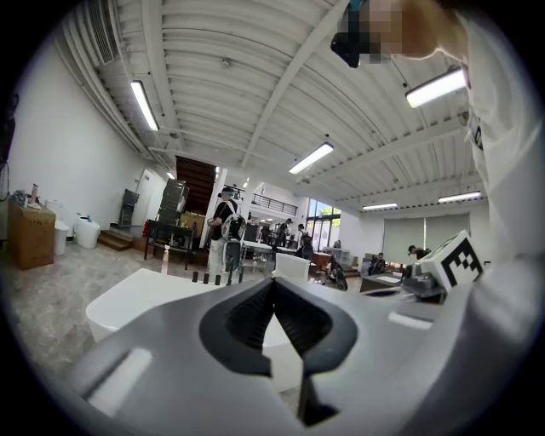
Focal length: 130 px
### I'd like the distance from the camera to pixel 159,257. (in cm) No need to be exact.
225

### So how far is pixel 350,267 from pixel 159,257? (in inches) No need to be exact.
267

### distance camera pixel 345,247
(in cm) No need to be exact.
551

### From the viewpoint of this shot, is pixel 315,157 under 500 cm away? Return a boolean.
true

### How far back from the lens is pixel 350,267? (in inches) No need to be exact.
200

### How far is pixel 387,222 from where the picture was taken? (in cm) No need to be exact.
439

